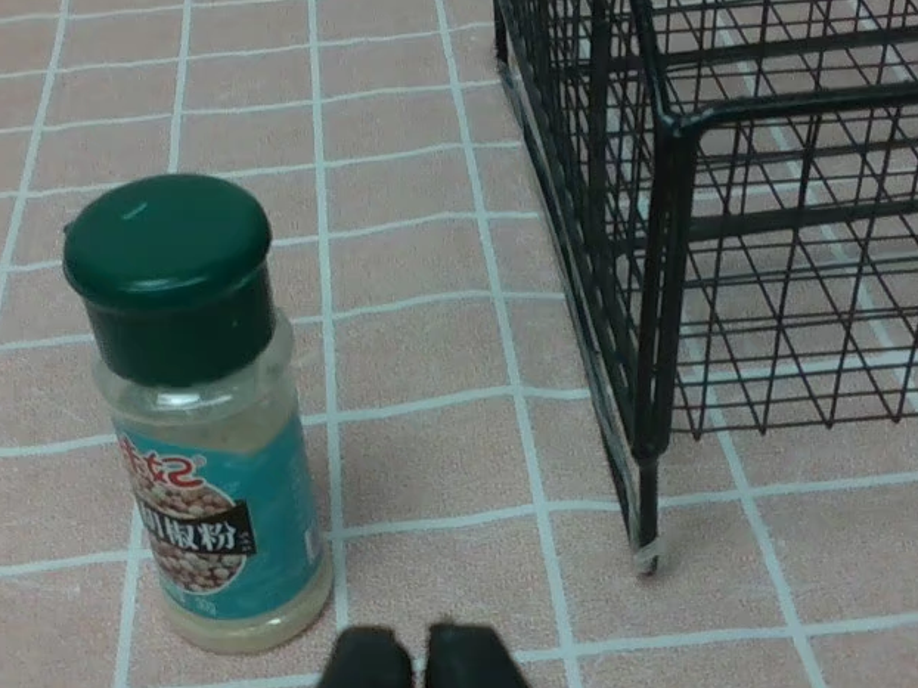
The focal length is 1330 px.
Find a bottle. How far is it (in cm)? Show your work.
Position in the image: (207, 421)
Edge pixels: (117, 440), (295, 387)
Span in the image = sqrt((295 - 117)**2 + (440 - 387)**2) = 186 px
True span ~ 3.4 cm
Distance = focal length * true span / span in the image = 1330 * 3.4 / 186 = 24.3 cm
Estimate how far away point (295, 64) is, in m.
0.47
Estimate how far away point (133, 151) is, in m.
0.43
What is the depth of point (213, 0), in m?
0.51
